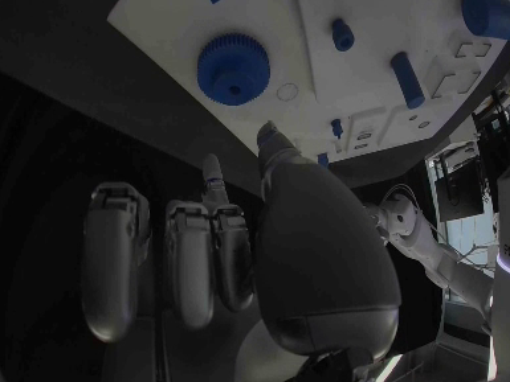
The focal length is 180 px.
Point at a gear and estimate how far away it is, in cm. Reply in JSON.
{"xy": [233, 69], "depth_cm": 12.0}
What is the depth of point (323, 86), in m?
0.148
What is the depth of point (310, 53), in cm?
11.7
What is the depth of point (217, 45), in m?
0.110
